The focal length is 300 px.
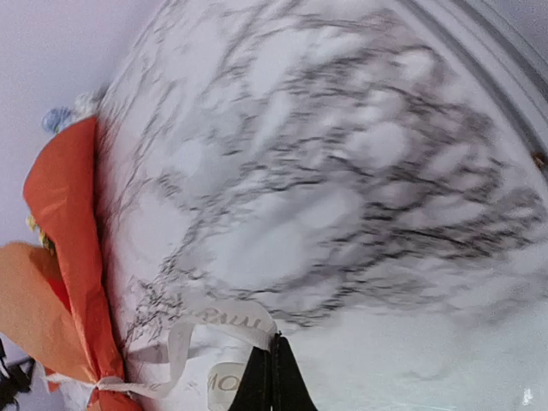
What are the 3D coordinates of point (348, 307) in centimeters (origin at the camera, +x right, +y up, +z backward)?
(3.9, -5.0, -13.2)

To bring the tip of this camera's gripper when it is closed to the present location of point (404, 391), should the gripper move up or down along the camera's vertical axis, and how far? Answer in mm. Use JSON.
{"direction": "down", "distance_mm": 35}

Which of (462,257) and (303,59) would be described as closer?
(462,257)

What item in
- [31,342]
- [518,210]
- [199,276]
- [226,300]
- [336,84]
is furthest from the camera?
[31,342]

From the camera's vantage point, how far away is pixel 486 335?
0.089 meters

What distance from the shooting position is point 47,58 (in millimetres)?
345

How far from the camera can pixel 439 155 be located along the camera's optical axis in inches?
4.39

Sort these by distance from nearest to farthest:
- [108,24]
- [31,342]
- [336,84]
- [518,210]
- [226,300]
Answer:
[518,210]
[336,84]
[226,300]
[31,342]
[108,24]

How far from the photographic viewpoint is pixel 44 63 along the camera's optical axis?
0.350 m

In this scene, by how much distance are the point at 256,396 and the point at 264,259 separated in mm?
108

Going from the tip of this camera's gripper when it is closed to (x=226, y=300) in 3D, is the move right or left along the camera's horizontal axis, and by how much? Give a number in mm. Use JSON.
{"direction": "left", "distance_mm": 27}

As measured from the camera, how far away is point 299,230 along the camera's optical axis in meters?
0.155

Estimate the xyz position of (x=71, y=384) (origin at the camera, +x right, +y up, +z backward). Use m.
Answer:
(-0.473, -0.439, -0.513)

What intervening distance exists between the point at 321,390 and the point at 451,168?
0.415 ft

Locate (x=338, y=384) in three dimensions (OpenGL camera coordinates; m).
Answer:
(0.037, -0.093, -0.128)

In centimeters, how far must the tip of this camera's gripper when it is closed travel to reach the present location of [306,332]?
5.7

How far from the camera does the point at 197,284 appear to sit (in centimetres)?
20.6

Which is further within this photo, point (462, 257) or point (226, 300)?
point (226, 300)

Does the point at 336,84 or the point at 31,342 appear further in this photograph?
the point at 31,342

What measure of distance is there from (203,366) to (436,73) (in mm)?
237

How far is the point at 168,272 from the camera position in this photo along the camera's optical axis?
233 millimetres

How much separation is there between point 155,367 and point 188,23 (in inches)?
13.81

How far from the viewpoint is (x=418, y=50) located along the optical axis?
0.119 meters

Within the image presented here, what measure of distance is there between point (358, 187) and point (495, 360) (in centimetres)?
10.2

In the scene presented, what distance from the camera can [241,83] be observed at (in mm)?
199

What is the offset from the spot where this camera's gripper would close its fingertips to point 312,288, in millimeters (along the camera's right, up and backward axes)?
(22, 8, -52)

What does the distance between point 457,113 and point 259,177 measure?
0.115m
